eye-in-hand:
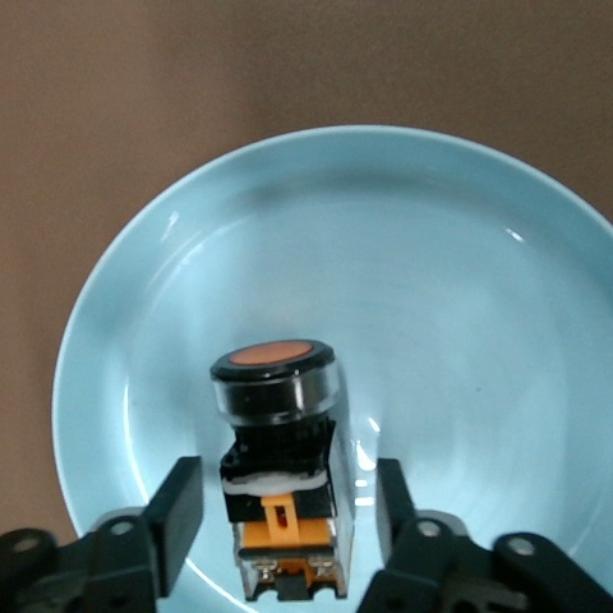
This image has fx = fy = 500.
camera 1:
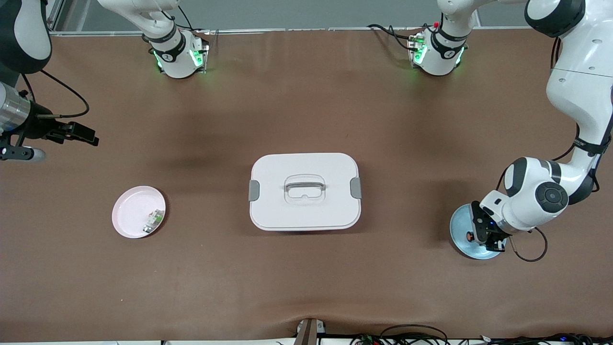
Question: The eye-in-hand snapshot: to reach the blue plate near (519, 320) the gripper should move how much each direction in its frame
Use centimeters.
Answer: right 6.8, then up 6.2, then back 1.7

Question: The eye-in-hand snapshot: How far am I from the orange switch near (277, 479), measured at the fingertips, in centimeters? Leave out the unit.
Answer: 4.4

